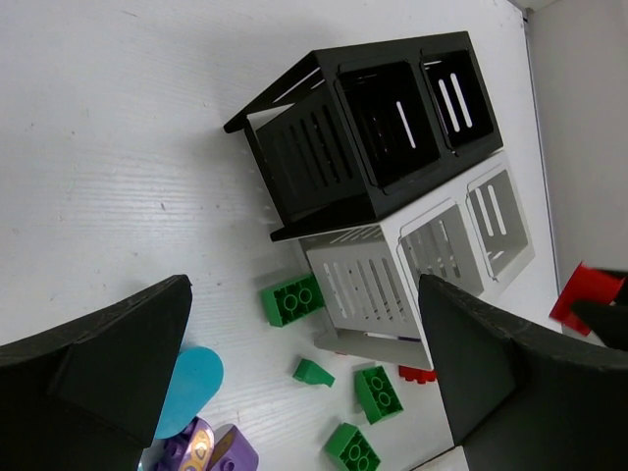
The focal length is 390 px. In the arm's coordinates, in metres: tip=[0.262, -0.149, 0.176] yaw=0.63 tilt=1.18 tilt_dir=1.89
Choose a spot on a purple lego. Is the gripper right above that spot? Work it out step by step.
Purple lego: pixel (234, 453)
Where the gripper would land: (173, 297)
Gap right in the image ≈ 0.048 m
Gap up in the image ≈ -0.113 m
Image right, in the arm's axes = (cos(yaw), sin(yaw)) = (cos(0.63), sin(0.63)) = (0.808, 0.589)
Image up, in the arm's axes = (-sin(yaw), cos(yaw)) = (-0.589, 0.808)
Move = gap right × image right + gap up × image up = 0.048 × (0.808, 0.589) + (-0.113) × (-0.589, 0.808) = (0.105, -0.063) m
New position = tip + move = (0.262, -0.149) + (0.105, -0.063) = (0.367, -0.212) m
Distance to move = √(0.105² + (-0.063)²) = 0.122 m
Lined up (within 0.02 m)? 0.122 ≥ 0.02, so no
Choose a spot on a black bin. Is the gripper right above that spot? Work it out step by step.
Black bin: pixel (380, 122)
Where the gripper would land: (173, 297)
Gap right in the image ≈ 0.129 m
Gap up in the image ≈ 0.141 m
Image right, in the arm's axes = (cos(yaw), sin(yaw)) = (cos(0.63), sin(0.63)) = (0.808, 0.589)
Image up, in the arm's axes = (-sin(yaw), cos(yaw)) = (-0.589, 0.808)
Move = gap right × image right + gap up × image up = 0.129 × (0.808, 0.589) + 0.141 × (-0.589, 0.808) = (0.021, 0.190) m
New position = tip + move = (0.262, -0.149) + (0.021, 0.190) = (0.283, 0.041) m
Distance to move = √(0.021² + 0.190²) = 0.191 m
Lined up (within 0.02 m)? 0.191 ≥ 0.02, so no
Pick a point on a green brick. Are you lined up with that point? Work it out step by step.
Green brick: pixel (378, 397)
Where the gripper would land: (173, 297)
Gap right in the image ≈ 0.195 m
Gap up in the image ≈ -0.091 m
Image right, in the arm's axes = (cos(yaw), sin(yaw)) = (cos(0.63), sin(0.63)) = (0.808, 0.589)
Image up, in the arm's axes = (-sin(yaw), cos(yaw)) = (-0.589, 0.808)
Move = gap right × image right + gap up × image up = 0.195 × (0.808, 0.589) + (-0.091) × (-0.589, 0.808) = (0.211, 0.041) m
New position = tip + move = (0.262, -0.149) + (0.211, 0.041) = (0.473, -0.108) m
Distance to move = √(0.211² + 0.041²) = 0.215 m
Lined up (within 0.02 m)? 0.215 ≥ 0.02, so no
